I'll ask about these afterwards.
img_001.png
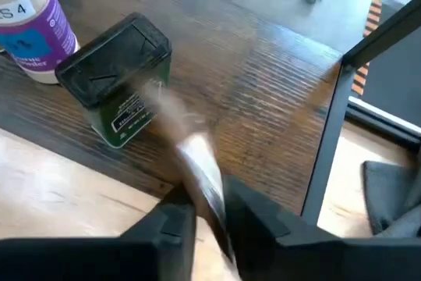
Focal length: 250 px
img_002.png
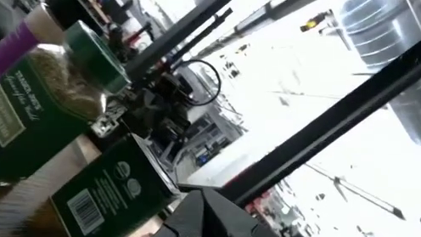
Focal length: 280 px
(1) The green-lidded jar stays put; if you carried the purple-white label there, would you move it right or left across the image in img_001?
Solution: Right
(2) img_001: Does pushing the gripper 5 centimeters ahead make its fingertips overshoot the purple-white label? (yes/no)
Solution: No
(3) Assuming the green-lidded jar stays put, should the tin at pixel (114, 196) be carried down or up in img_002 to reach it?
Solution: Up
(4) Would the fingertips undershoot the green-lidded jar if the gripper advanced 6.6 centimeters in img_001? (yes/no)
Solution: No
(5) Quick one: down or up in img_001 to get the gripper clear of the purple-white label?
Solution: Down
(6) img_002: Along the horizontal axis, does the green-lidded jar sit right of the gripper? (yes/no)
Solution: No
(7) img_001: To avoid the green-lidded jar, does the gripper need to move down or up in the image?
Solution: Down
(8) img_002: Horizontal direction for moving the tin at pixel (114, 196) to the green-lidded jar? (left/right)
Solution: Left
